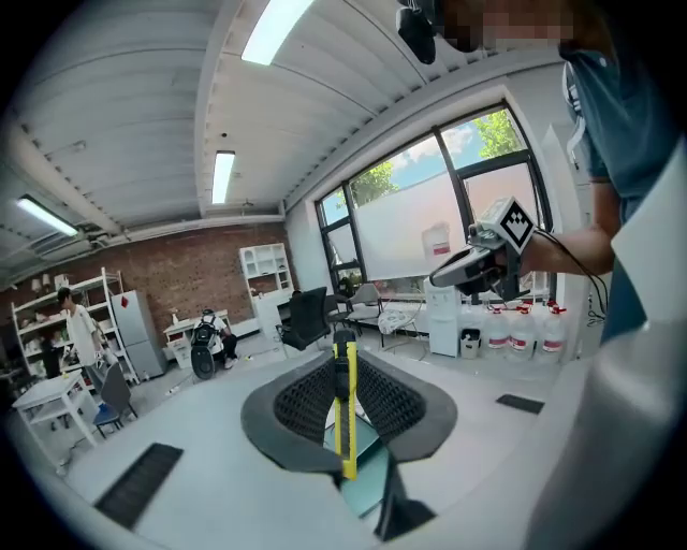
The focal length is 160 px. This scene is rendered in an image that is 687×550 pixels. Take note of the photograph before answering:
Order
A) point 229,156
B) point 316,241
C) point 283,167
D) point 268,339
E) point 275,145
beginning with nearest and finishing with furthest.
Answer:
point 229,156 < point 275,145 < point 283,167 < point 268,339 < point 316,241

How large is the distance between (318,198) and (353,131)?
259.1 centimetres

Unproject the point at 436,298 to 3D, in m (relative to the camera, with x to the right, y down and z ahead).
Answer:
(1.363, 0.384, 2.286)

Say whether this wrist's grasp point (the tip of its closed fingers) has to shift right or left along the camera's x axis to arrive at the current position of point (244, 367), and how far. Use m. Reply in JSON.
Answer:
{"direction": "left", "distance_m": 2.335}

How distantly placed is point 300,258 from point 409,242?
409.9cm

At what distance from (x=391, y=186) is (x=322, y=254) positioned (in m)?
3.054

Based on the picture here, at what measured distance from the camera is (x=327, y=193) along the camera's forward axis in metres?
4.950

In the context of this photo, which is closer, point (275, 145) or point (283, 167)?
point (275, 145)

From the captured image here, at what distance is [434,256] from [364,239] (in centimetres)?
241.9

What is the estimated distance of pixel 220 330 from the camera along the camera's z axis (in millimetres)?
3112

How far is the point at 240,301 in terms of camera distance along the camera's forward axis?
16.509 feet

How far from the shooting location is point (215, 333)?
2.858 metres

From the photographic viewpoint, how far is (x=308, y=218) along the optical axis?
17.064 feet

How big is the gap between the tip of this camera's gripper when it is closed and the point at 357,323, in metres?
4.387

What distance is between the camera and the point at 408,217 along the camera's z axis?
11.192 ft

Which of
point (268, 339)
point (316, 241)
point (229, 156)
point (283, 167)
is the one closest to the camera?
point (229, 156)

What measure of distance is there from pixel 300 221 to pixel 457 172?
4902mm

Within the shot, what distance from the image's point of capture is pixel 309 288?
6036mm

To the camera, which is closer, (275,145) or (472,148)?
(472,148)

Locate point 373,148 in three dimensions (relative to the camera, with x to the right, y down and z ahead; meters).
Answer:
(0.553, -2.649, 2.949)

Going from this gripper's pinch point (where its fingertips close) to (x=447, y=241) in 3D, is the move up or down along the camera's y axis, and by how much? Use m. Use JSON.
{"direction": "up", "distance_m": 0.530}

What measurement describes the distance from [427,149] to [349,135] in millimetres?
1714

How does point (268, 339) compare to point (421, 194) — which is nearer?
point (421, 194)

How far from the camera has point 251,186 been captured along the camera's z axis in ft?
13.056

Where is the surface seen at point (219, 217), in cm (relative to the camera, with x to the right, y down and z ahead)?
(-431.4, -188.0, 452.4)

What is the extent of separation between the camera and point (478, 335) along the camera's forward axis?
2090 mm

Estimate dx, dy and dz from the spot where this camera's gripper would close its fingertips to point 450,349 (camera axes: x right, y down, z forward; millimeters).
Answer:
(1646, 1178, 2100)
